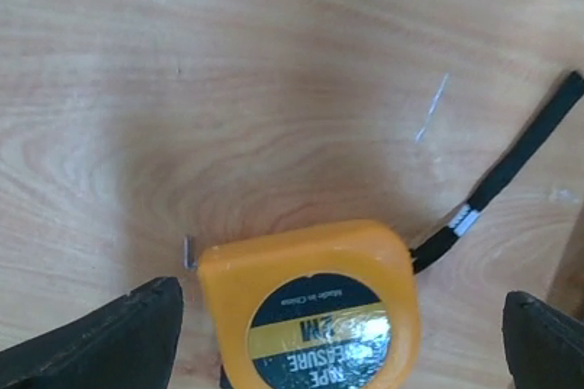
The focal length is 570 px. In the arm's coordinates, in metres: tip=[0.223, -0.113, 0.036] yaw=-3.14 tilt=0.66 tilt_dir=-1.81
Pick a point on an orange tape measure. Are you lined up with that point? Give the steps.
Orange tape measure: at (312, 337)
Where the gripper would land if lowered straight down: (334, 289)
Gap right in the image ≈ -0.007 m
Gap up in the image ≈ -0.015 m
Image right, in the arm's axes = (cos(yaw), sin(yaw)) = (cos(-3.14), sin(-3.14)) = (-1.000, -0.002)
Image up, in the arm's axes = (-sin(yaw), cos(yaw)) = (0.002, -1.000)
Move = gap right × image right + gap up × image up = -0.007 × (-1.000, -0.002) + (-0.015) × (0.002, -1.000) = (0.007, 0.015) m
Goal = tip + move = (0.223, -0.113) + (0.007, 0.015) = (0.230, -0.098) m
Distance to move = √(0.007² + 0.015²) = 0.017 m
Lined up (within 0.02 m)? 0.017 < 0.02, so yes
